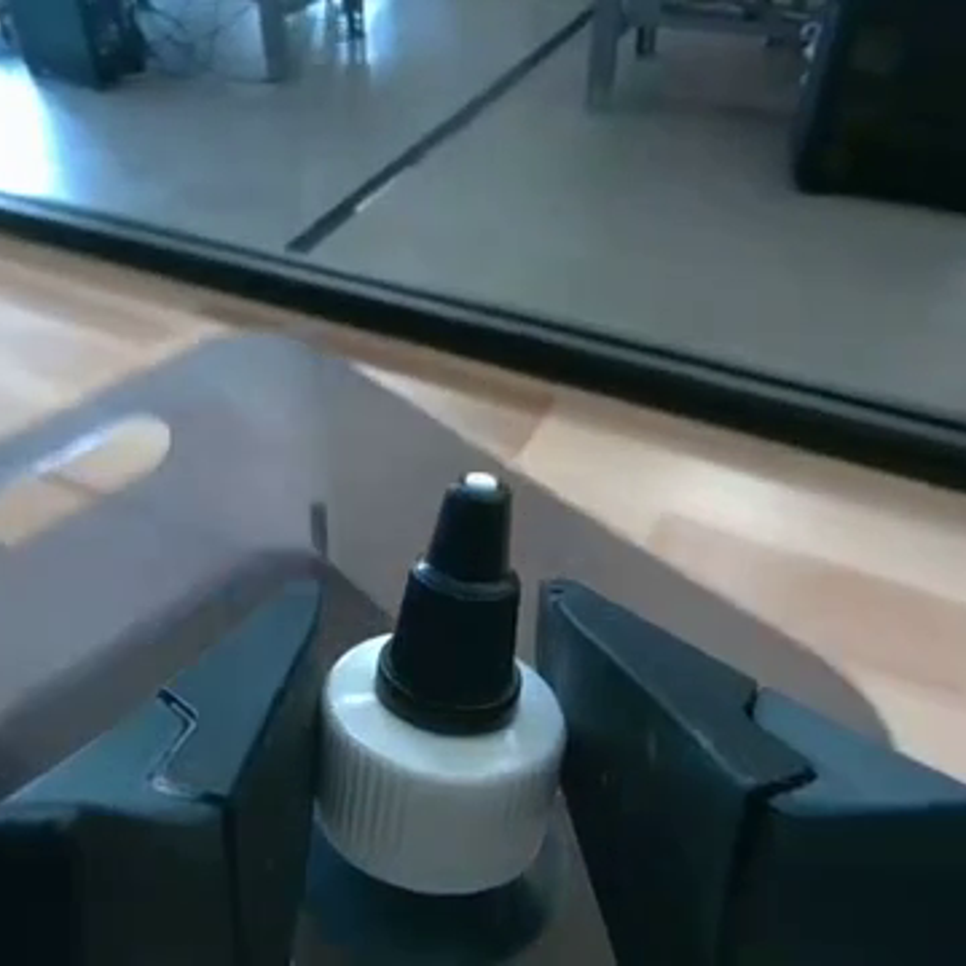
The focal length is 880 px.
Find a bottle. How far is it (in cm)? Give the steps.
Pixel: (444, 733)
Edge pixels: (434, 895), (456, 485)
Size in pixels = sqrt((456 - 434)^2 + (895 - 485)^2) = 411 px
Physical size: about 4.1 cm
Distance = focal length * physical size / size in pixels = 880 * 4.1 / 411 = 8.8 cm
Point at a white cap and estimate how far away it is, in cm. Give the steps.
Pixel: (433, 800)
Edge pixels: (324, 749), (553, 794)
Size in pixels = sqrt((553 - 324)^2 + (794 - 749)^2) = 233 px
Physical size: about 2.4 cm
Distance = focal length * physical size / size in pixels = 880 * 2.4 / 233 = 9.1 cm
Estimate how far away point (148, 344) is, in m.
0.396
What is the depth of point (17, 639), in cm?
24.4
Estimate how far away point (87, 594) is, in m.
0.254
